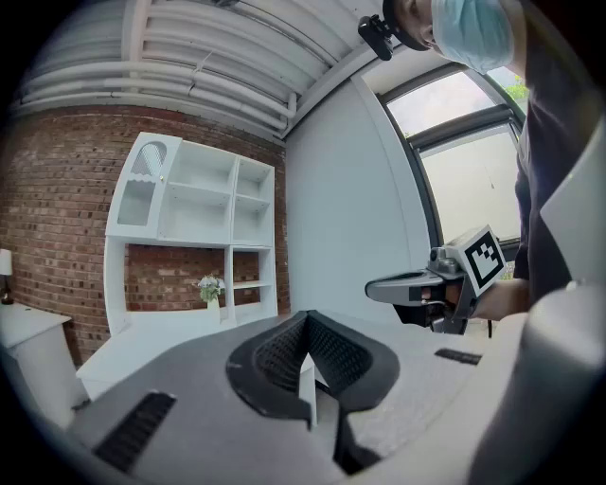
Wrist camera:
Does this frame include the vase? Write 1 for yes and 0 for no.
1
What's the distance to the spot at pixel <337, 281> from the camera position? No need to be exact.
~969 millimetres.
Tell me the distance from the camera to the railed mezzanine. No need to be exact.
I don't see a railed mezzanine.
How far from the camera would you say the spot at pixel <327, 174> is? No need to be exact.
~1109 millimetres.
